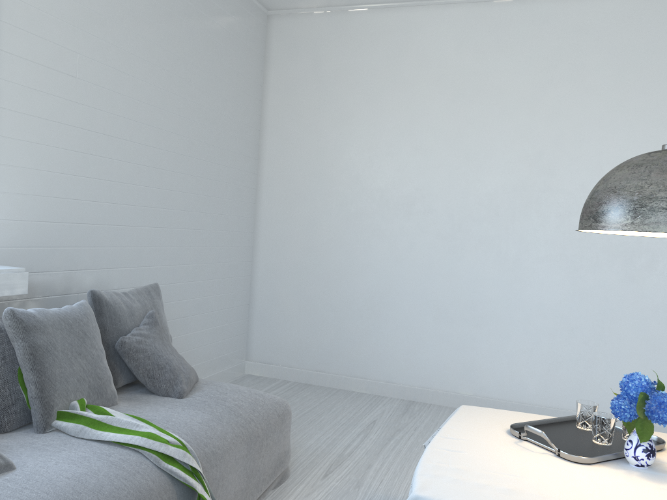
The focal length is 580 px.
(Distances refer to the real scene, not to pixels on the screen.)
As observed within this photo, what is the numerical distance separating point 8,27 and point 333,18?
325 centimetres

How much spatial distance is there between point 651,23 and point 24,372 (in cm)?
512

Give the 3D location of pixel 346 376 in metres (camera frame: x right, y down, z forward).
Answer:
(0.12, 1.13, 5.60)

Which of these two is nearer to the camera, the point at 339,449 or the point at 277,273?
the point at 339,449

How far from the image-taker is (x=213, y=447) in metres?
2.79

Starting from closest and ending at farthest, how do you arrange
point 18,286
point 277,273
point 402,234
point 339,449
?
point 18,286, point 339,449, point 402,234, point 277,273

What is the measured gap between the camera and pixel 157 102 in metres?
4.28

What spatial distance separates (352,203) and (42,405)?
353cm

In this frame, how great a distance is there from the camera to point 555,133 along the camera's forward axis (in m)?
4.95

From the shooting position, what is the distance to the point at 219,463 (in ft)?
9.06

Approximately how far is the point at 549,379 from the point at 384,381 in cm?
148

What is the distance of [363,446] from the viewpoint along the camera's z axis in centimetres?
414

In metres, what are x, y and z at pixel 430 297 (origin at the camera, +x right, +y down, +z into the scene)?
(0.89, 0.34, 5.34)

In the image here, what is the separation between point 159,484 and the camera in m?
2.38

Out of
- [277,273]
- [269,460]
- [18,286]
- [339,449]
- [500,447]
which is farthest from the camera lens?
[277,273]

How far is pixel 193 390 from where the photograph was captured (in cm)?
335

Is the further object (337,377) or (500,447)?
(337,377)

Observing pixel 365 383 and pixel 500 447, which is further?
pixel 365 383

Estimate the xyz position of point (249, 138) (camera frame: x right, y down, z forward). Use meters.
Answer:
(-0.82, -1.20, 5.68)

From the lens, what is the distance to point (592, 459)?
217 centimetres

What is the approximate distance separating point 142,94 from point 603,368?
4.27 metres

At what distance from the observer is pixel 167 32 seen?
4321 millimetres

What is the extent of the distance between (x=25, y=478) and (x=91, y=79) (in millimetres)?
2503
